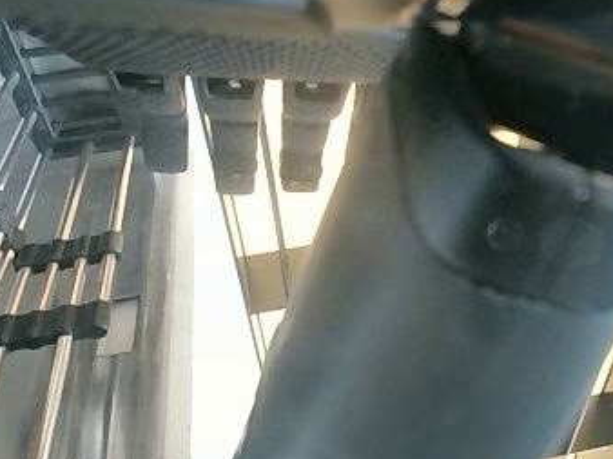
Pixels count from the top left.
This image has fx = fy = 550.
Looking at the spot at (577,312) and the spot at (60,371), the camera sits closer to the spot at (577,312).
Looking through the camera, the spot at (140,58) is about 7 centimeters away.
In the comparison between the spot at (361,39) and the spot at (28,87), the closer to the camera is the spot at (361,39).
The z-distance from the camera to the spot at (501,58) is 6 centimeters.
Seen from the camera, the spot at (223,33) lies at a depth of 6 centimeters.
